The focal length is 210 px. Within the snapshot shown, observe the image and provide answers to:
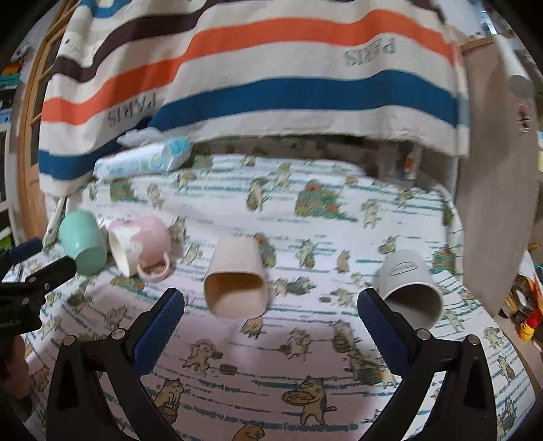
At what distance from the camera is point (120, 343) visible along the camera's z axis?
0.06 metres

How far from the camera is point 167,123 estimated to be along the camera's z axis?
0.36 m

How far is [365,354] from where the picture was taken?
172mm

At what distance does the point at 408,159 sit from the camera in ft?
0.93

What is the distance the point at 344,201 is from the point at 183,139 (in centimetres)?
34.5

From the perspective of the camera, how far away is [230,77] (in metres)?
0.31

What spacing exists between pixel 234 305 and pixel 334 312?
0.13m

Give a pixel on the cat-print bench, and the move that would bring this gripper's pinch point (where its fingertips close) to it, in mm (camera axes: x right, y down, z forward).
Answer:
(272, 390), offset (-1, 102, 11)

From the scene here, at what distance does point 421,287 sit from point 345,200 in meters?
0.18

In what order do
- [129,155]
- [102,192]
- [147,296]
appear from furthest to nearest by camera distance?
1. [102,192]
2. [129,155]
3. [147,296]

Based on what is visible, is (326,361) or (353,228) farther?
(353,228)

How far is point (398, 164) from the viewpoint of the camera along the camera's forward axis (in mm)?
296

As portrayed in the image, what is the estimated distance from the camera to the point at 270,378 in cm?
15.3

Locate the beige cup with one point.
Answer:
[236,276]

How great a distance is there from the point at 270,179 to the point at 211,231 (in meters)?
0.14

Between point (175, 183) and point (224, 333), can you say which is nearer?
point (224, 333)

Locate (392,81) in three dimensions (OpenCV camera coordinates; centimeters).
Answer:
(18.0, -21.9, 21.3)

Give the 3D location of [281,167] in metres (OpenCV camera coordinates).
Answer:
(0.020, -0.117, 0.388)

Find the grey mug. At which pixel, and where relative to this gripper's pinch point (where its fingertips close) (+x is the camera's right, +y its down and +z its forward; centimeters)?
(409, 283), offset (13.7, 1.8, 4.2)

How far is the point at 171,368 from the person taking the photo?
14.9cm
